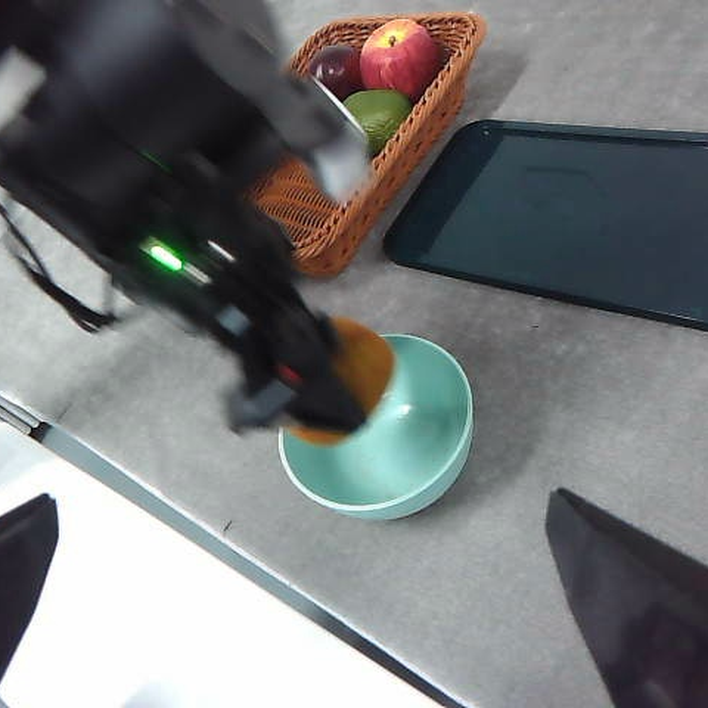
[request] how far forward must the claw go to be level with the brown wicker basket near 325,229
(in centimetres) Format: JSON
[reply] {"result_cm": 39}
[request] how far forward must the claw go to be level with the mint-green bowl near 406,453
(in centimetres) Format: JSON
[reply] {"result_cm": 27}
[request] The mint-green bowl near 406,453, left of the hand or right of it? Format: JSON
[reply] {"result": "right"}
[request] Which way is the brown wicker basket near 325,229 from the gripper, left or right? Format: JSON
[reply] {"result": "right"}
